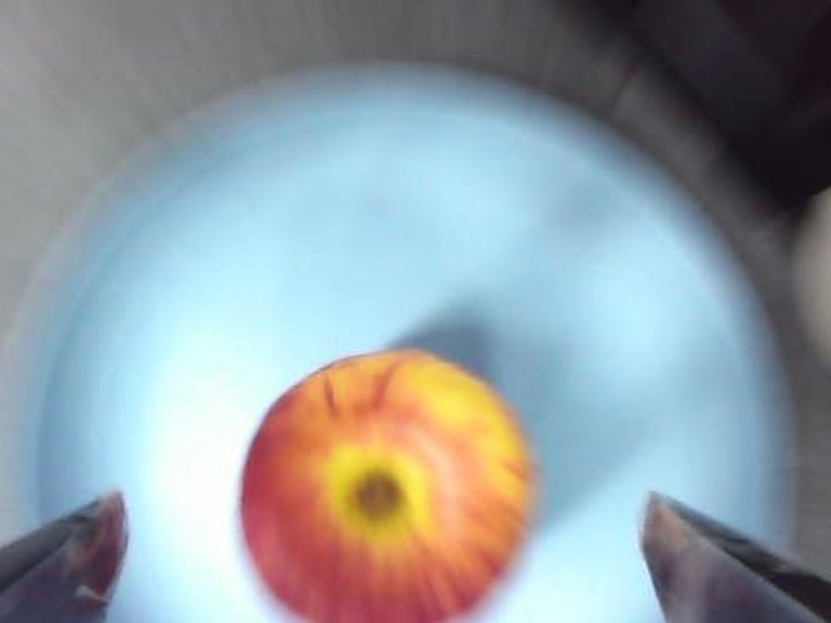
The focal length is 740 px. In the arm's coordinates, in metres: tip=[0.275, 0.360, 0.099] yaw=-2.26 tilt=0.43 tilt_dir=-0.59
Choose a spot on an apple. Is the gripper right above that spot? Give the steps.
Apple: at (387, 489)
Spot straight below the gripper: (392, 502)
Error right in the image ≈ -0.001 m
Error up in the image ≈ 0.002 m
Image right, in the arm's axes = (cos(yaw), sin(yaw)) = (cos(-2.26), sin(-2.26)) = (-0.636, -0.772)
Image up, in the arm's axes = (-sin(yaw), cos(yaw)) = (0.772, -0.636)
Move = error right × image right + error up × image up = -0.001 × (-0.636, -0.772) + 0.002 × (0.772, -0.636) = (0.002, -0.001) m
Target = tip + move = (0.275, 0.360) + (0.002, -0.001) = (0.277, 0.359) m
Distance to move = √(0.002² + (-0.001)²) = 0.002 m
Lined up (within 0.02 m)? 0.002 < 0.02, so yes
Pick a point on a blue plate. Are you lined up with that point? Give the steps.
Blue plate: at (344, 225)
Spot straight below the gripper: (392, 502)
Error right in the image ≈ -0.016 m
Error up in the image ≈ 0.071 m
Image right, in the arm's axes = (cos(yaw), sin(yaw)) = (cos(-2.26), sin(-2.26)) = (-0.636, -0.772)
Image up, in the arm's axes = (-sin(yaw), cos(yaw)) = (0.772, -0.636)
Move = error right × image right + error up × image up = -0.016 × (-0.636, -0.772) + 0.071 × (0.772, -0.636) = (0.065, -0.033) m
Target = tip + move = (0.275, 0.360) + (0.065, -0.033) = (0.340, 0.327) m
Distance to move = √(0.065² + (-0.033)²) = 0.073 m
Lined up (within 0.02 m)? 0.073 ≥ 0.02, so no
